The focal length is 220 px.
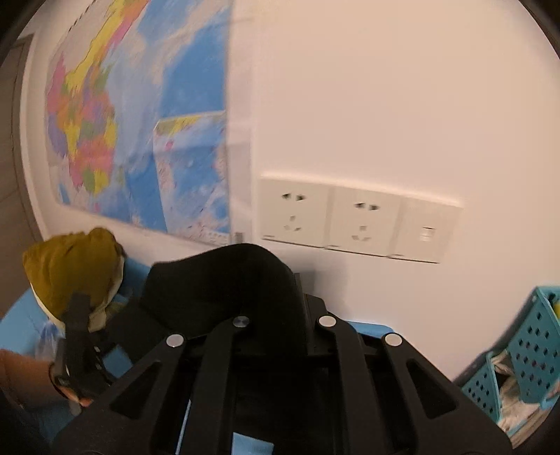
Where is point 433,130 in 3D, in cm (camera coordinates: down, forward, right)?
(-12.0, 19.5, 18.6)

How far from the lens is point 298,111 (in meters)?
0.234

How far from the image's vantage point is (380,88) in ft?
0.637

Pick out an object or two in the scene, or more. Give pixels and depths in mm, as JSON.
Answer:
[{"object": "wall map", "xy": [133, 123], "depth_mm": 284}]

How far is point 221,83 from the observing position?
0.238 metres

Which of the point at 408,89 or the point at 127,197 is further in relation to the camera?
the point at 127,197

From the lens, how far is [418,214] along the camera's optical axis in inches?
9.27

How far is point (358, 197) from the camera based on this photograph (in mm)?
249

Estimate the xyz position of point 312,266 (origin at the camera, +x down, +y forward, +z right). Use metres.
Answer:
(0.057, 0.317, 0.045)

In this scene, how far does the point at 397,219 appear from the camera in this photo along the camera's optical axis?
0.808 feet

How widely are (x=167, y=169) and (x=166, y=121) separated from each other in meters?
0.082

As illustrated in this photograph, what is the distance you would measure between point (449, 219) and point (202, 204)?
0.372 meters

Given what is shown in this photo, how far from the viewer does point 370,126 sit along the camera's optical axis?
0.715 feet

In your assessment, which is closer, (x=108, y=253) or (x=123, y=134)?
(x=123, y=134)

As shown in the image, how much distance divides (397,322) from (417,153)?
0.294m

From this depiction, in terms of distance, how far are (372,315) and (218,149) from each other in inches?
14.42

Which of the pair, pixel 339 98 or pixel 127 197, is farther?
pixel 127 197

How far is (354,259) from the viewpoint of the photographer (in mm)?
293
